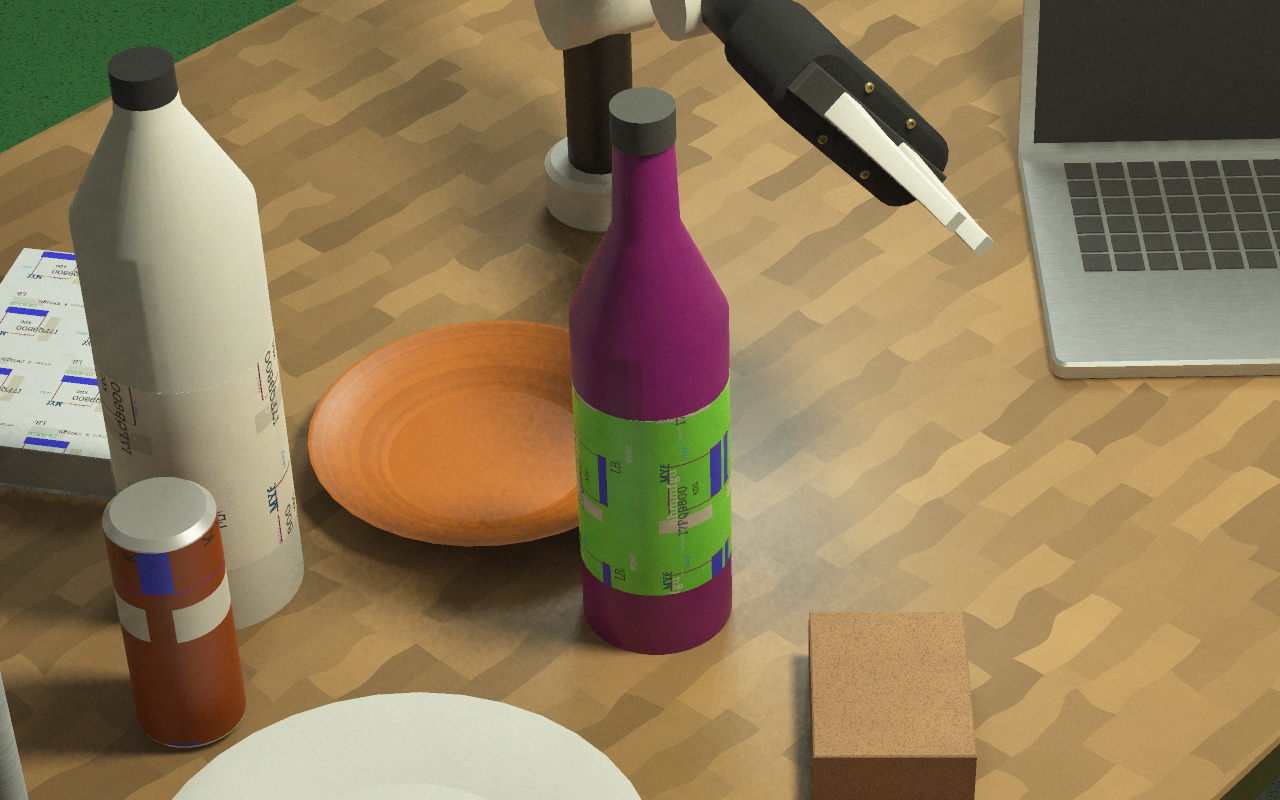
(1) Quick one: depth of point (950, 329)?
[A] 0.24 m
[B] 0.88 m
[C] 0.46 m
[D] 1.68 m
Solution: D
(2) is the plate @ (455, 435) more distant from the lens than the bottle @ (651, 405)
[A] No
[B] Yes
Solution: B
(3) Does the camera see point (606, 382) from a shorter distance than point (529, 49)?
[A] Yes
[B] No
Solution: A
